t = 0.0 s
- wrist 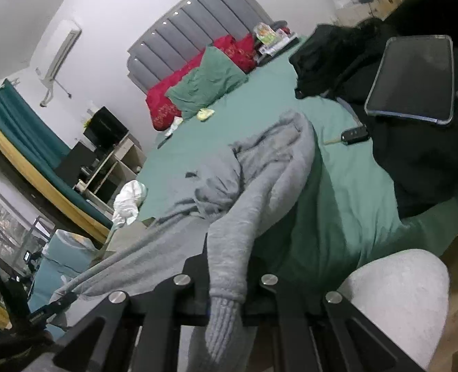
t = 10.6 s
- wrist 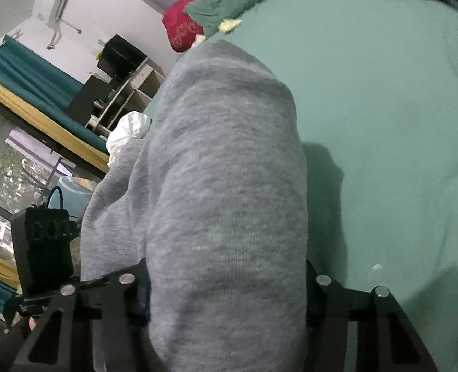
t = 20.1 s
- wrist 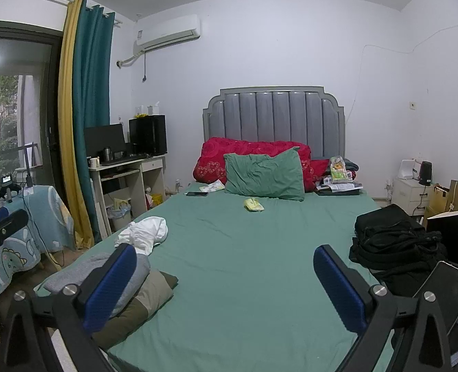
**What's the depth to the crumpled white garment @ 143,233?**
About 0.78 meters.

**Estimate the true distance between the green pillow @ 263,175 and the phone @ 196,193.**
About 0.51 meters.

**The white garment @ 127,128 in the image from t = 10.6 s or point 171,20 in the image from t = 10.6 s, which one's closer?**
The white garment @ 127,128 in the image from t = 10.6 s.

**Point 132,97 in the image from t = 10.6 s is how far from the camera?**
About 1.68 meters.

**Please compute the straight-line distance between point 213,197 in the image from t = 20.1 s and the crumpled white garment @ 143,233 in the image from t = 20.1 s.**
About 0.72 meters.

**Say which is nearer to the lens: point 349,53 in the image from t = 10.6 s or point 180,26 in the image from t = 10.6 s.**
Point 349,53 in the image from t = 10.6 s.

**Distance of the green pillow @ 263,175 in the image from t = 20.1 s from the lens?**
About 1.45 meters.

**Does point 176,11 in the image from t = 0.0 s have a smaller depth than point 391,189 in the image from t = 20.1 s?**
Yes.

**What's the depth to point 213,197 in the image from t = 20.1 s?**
About 1.45 meters.

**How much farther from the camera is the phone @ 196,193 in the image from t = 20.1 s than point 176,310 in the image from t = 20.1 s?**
About 1.05 meters.

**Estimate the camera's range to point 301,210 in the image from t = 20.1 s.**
About 1.15 meters.

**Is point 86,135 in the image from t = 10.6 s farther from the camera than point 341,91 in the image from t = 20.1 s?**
No.

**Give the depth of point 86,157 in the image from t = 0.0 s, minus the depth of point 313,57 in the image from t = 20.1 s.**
0.26 meters.

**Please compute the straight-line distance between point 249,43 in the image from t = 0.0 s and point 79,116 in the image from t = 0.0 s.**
About 2.34 meters.

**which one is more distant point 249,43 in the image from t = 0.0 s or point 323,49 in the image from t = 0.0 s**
Point 249,43 in the image from t = 0.0 s.

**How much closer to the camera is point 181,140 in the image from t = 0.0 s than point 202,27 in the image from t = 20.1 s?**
0.69 meters.

